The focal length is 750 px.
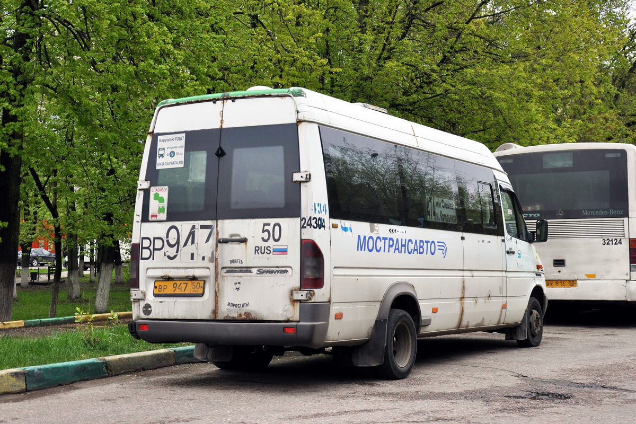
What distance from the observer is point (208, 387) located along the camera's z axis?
738 centimetres

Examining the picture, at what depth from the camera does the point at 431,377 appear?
7996 millimetres

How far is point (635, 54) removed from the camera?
109 ft

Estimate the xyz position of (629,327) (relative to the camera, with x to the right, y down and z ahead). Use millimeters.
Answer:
(6110, 2258, 14789)

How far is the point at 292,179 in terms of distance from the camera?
686 cm

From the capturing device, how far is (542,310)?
11.6m

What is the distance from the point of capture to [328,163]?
23.3 ft

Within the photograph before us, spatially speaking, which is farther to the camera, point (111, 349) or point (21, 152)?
point (21, 152)

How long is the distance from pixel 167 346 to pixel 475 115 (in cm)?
1300

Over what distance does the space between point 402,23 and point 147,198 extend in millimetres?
13857

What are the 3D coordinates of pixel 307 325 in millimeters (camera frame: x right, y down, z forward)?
(-91, 995, 6637)

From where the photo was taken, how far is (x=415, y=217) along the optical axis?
8.29 metres

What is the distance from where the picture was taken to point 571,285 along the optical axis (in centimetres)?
1421

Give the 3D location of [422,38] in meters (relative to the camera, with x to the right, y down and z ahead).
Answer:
(2.86, -4.75, 20.66)

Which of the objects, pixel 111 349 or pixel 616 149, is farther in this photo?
pixel 616 149

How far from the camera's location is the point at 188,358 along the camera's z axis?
30.3 feet

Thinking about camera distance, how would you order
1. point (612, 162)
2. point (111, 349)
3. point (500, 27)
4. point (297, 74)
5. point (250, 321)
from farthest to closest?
point (500, 27)
point (297, 74)
point (612, 162)
point (111, 349)
point (250, 321)

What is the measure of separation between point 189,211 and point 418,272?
2613mm

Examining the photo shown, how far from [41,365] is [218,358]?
1741 mm

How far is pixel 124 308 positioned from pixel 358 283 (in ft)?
47.2

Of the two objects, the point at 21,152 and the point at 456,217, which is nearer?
the point at 456,217

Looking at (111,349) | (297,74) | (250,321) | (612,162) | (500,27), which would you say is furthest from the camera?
(500,27)

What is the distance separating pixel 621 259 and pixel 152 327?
9618mm
